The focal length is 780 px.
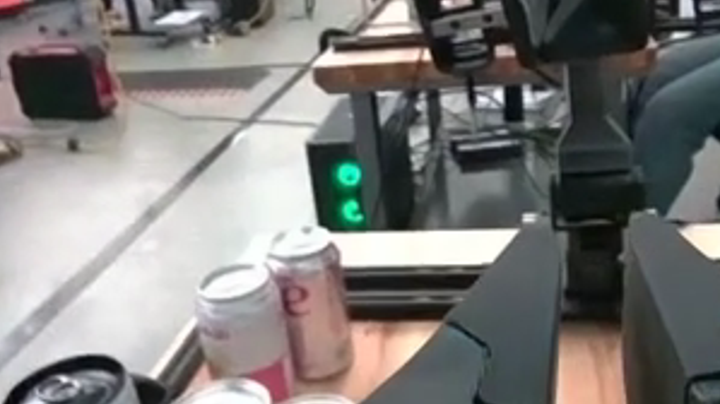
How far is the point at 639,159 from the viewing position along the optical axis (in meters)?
2.059

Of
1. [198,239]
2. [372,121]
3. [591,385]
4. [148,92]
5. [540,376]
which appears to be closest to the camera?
[540,376]

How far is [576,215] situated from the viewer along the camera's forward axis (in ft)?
2.238

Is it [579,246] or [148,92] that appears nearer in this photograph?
[579,246]

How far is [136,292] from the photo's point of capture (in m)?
2.817

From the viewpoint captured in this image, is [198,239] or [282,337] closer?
[282,337]

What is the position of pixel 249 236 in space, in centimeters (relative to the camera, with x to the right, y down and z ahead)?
(-40.1, 12.4, 306.7)

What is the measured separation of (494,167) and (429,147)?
0.349m

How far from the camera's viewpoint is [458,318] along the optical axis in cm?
7.6

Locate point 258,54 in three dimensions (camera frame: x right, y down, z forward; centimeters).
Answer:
(-68.6, -104.0, 555.2)

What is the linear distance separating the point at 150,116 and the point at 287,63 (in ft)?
3.331

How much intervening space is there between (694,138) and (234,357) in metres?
1.714

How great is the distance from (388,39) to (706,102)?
863 mm

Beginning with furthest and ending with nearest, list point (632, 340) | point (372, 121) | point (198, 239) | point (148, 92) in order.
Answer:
point (148, 92) > point (198, 239) > point (372, 121) > point (632, 340)

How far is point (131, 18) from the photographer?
5826 mm

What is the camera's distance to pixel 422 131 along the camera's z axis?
290.4 centimetres

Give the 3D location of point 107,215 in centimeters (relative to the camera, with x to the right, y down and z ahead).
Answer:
(-102.9, 4.4, 346.6)

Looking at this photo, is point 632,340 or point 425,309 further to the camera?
point 425,309

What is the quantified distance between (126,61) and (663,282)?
6.028 metres

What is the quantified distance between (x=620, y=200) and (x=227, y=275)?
33.9 cm

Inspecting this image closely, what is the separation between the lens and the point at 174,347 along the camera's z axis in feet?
2.477

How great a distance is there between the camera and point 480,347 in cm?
7.0

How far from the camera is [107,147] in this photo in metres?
4.252
